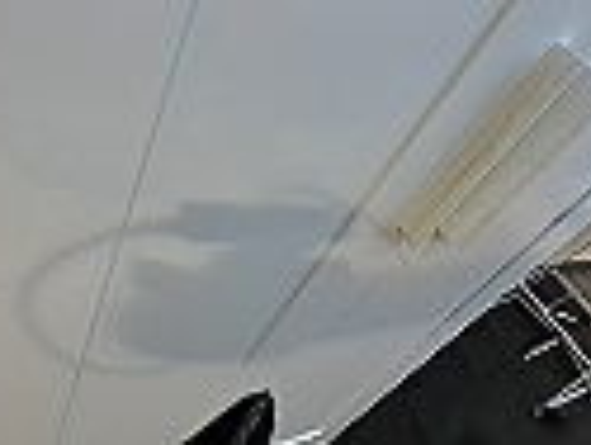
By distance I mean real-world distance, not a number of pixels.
distance between the spot at column 276, row 130 and the spot at column 73, row 125 - 123 millimeters
farther from lens, the spot at column 73, row 125 or the spot at column 446, row 371 - the spot at column 446, row 371
range to the spot at column 508, row 149 - 343 millimeters
the spot at column 286, row 409 range from camera - 783 millimeters
the spot at column 276, row 130 or the spot at column 418, row 239 in front - the spot at column 276, row 130
